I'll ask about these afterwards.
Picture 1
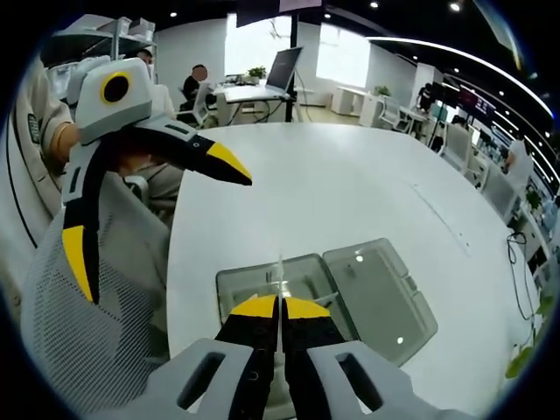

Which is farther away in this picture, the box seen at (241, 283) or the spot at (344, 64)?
the spot at (344, 64)
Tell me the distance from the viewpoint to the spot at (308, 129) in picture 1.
64.2 centimeters
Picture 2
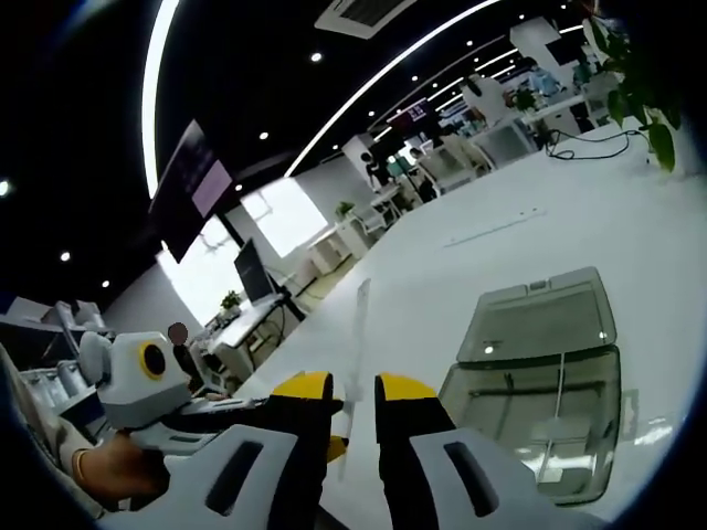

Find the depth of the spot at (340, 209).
422.1 centimeters
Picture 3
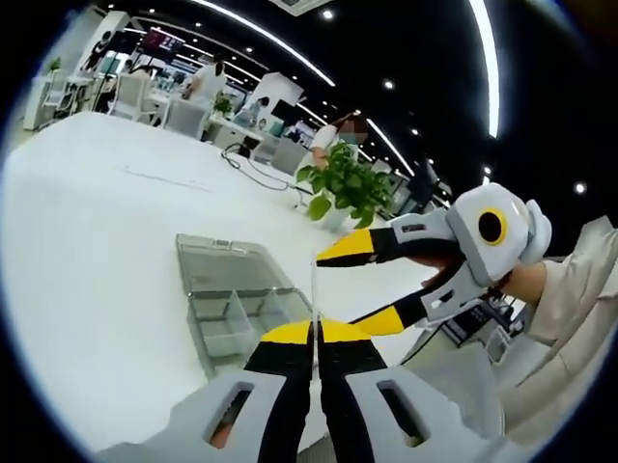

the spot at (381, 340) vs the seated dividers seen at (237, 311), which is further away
the spot at (381, 340)
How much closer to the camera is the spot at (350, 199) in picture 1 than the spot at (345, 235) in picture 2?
365.6 centimeters
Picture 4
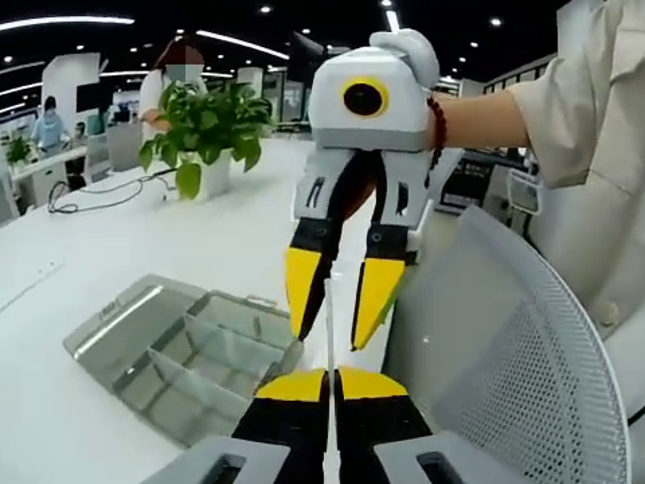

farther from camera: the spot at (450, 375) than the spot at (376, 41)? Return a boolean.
true
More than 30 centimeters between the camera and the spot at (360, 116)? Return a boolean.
false
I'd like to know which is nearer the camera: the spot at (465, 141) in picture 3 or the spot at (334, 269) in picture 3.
the spot at (334, 269) in picture 3
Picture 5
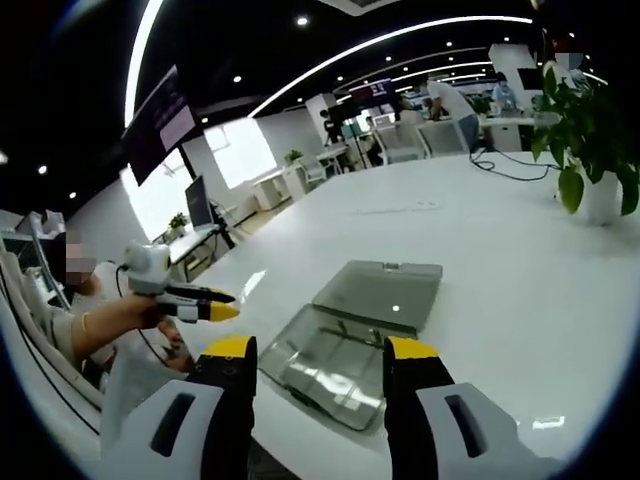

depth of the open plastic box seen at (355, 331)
25.4 centimeters
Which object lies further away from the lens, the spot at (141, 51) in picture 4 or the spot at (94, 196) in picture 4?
the spot at (141, 51) in picture 4
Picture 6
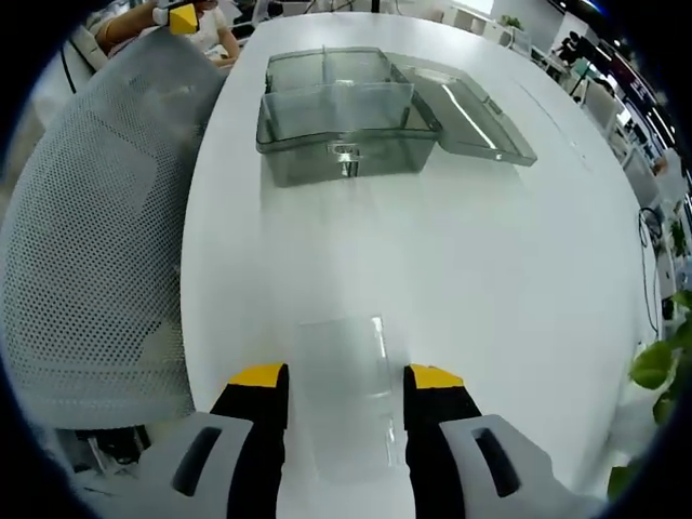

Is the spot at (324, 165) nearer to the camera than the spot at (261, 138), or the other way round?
the spot at (261, 138)
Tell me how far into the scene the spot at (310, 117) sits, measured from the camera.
14.6 centimeters
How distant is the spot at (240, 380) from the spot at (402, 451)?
10.6 centimeters
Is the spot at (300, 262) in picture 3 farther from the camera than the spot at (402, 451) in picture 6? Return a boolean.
true
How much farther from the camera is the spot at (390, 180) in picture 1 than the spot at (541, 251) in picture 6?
27.7 centimeters
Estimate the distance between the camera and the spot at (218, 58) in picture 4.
467.3 centimeters
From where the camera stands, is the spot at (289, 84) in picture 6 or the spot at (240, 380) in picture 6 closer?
the spot at (240, 380) in picture 6
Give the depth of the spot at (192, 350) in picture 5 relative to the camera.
34.8 centimeters
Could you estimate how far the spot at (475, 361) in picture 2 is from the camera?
18.3 centimeters
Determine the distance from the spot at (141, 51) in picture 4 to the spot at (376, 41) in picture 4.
604.1 centimeters
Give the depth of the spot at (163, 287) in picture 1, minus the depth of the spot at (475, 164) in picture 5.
-38.1 centimeters
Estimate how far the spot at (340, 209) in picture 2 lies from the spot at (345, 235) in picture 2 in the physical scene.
58.2 centimeters
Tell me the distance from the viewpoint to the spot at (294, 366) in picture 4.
25.2 centimeters
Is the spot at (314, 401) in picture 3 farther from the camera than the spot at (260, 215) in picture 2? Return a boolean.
false
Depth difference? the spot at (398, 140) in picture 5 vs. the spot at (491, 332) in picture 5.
171.6 centimeters
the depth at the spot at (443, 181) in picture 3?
484.3 centimeters
